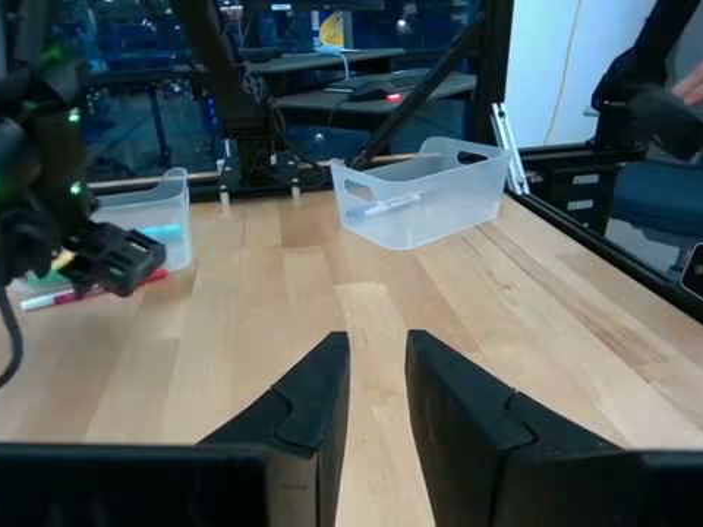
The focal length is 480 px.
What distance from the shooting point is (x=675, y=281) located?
17.25 inches

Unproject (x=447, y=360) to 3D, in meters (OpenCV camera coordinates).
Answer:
(0.017, 0.018, 0.086)

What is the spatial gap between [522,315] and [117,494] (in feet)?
1.372

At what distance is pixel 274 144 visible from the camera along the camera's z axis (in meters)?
0.728

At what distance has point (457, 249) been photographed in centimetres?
53.7

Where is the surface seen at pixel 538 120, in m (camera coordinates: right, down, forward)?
(1.238, -0.949, 3.190)

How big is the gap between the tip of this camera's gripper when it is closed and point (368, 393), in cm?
23.5

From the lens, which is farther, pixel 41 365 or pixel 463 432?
pixel 41 365

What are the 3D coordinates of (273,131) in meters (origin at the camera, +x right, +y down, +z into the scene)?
(-0.118, -0.198, 0.707)

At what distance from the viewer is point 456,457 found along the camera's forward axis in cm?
7.3

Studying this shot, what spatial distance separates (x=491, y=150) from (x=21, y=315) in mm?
558

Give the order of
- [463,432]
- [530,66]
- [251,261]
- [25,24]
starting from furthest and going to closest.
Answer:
[530,66], [251,261], [25,24], [463,432]

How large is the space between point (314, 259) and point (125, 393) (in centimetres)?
24.6

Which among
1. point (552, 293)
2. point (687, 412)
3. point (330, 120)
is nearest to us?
point (687, 412)

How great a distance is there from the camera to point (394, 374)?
0.351m

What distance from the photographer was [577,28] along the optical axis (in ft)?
9.700

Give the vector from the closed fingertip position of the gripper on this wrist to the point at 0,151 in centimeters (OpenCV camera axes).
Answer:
(-20.7, -8.4, 15.2)

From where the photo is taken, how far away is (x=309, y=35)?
1.604 metres

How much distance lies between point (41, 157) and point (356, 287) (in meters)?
0.283

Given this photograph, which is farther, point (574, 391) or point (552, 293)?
point (552, 293)

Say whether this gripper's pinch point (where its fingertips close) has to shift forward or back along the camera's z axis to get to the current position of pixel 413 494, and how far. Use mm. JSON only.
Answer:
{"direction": "forward", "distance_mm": 151}

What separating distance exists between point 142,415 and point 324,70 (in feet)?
4.107

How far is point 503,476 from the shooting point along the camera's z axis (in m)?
0.058

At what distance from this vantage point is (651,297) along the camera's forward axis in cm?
43.6

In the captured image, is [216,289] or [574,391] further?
[216,289]

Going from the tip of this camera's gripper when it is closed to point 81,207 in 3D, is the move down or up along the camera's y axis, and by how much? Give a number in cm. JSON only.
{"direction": "up", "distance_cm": 6.4}

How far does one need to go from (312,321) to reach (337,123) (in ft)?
2.689
